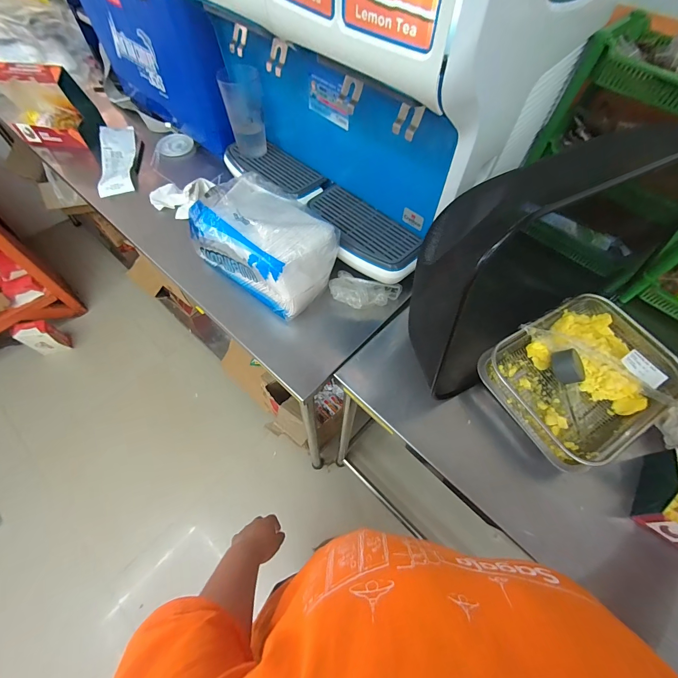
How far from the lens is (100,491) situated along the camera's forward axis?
1.324 m

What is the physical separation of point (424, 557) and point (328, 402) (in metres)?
0.946

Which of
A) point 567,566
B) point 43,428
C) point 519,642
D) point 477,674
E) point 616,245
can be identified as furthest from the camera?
point 43,428

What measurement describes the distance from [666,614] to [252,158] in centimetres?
103.5

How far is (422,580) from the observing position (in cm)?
24.2

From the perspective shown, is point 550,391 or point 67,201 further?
point 67,201

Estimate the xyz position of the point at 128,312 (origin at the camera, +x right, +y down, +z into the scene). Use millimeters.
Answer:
(-1023, -131, 1617)

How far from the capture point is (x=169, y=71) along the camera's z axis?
762 mm

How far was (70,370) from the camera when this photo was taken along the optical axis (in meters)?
1.484

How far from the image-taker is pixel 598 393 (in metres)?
0.556

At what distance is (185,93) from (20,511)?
1.559 meters

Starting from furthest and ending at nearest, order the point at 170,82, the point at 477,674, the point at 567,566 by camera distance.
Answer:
the point at 170,82
the point at 567,566
the point at 477,674

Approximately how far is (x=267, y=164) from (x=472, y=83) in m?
0.517

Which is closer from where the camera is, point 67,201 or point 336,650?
point 336,650

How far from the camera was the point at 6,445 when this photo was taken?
135.8 centimetres

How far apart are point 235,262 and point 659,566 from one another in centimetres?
80.0

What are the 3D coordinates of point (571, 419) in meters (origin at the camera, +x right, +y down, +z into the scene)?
(0.362, 0.125, 0.518)

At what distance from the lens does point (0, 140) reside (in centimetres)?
154.5

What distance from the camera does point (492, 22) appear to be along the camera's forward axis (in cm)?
29.7

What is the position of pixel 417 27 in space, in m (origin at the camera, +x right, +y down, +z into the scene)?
(0.075, -0.295, 0.315)

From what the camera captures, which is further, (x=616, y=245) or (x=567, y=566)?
(x=616, y=245)

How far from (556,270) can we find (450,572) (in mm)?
717

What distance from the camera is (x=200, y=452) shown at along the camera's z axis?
141.8 cm
